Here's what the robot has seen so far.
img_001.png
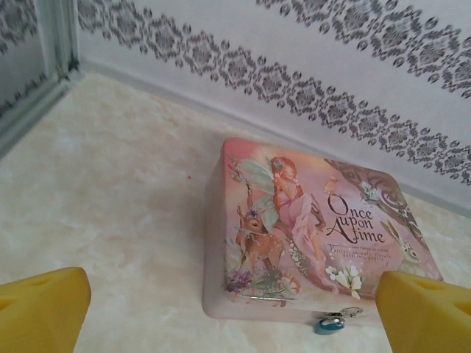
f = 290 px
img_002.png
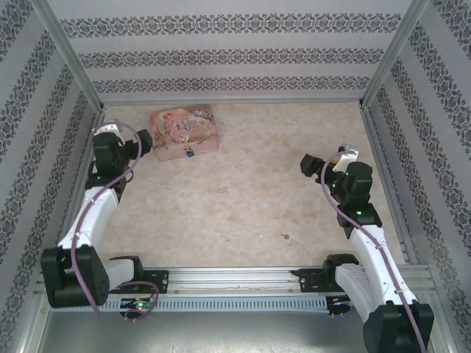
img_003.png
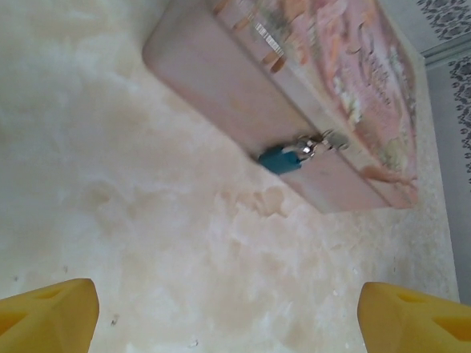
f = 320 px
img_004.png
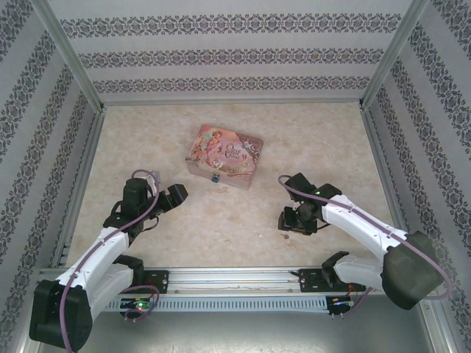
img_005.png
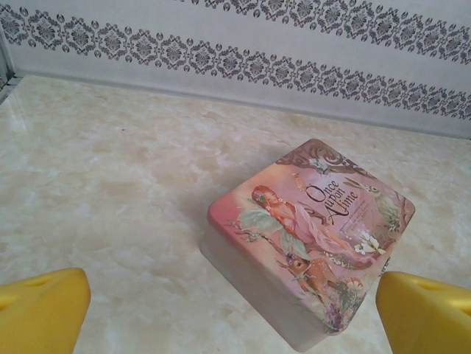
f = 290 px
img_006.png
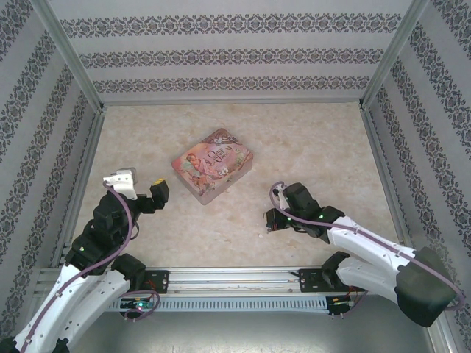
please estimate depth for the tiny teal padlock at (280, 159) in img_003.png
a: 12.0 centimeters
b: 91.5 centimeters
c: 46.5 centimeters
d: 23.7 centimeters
d
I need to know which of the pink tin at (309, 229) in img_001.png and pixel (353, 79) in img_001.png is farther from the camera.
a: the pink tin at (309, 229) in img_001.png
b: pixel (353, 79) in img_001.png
b
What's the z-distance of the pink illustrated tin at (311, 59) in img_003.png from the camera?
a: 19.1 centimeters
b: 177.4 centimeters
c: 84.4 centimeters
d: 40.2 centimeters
a
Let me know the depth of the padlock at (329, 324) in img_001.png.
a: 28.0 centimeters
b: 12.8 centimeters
a
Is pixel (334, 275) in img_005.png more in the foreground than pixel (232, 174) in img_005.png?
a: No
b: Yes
b
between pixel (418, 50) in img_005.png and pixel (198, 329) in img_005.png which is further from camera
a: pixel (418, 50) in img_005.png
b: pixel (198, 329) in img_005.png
a
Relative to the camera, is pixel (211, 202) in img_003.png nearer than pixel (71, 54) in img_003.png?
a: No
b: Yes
a
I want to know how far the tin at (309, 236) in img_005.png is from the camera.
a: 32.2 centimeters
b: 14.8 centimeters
a
